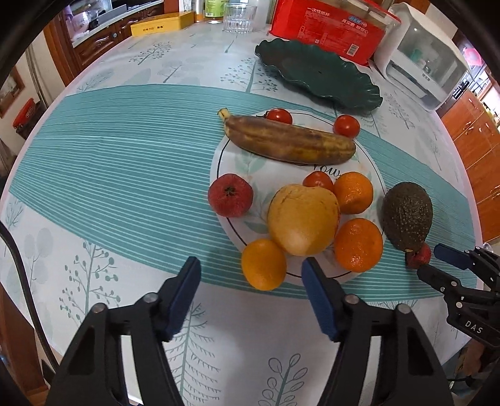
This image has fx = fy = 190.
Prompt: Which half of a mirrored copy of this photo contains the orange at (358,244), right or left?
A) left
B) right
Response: A)

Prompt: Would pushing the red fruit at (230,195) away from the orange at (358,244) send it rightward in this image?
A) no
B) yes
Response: A)

